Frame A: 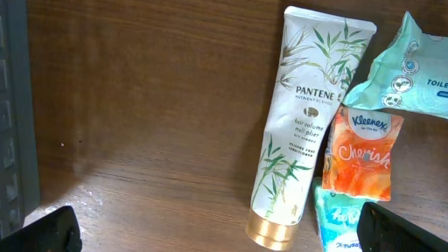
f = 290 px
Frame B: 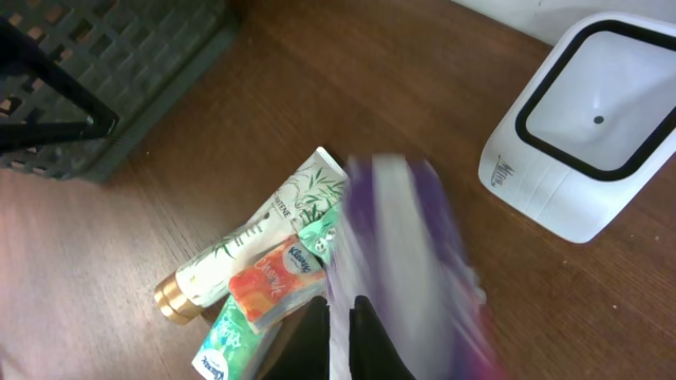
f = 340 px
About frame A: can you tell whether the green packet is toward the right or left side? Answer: right
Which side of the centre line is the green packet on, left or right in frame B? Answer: left
